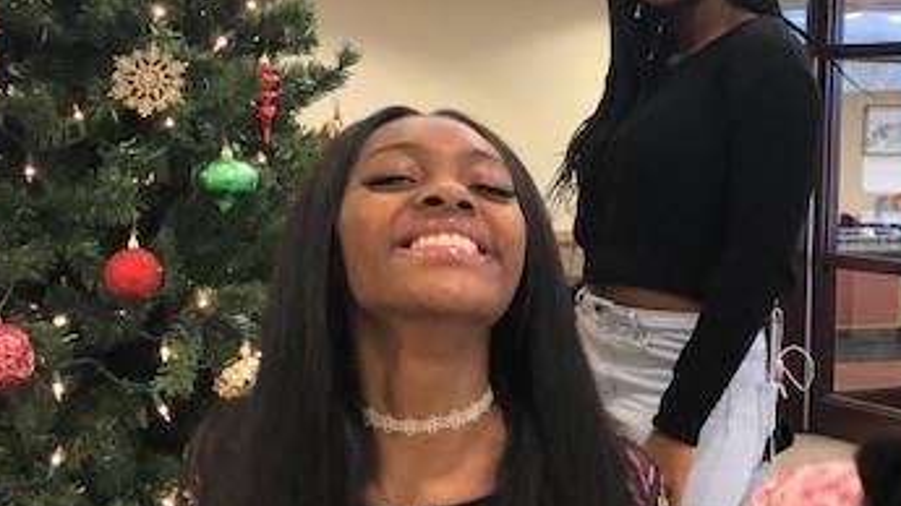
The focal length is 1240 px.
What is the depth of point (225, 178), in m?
1.590
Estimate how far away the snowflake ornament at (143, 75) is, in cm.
156.0
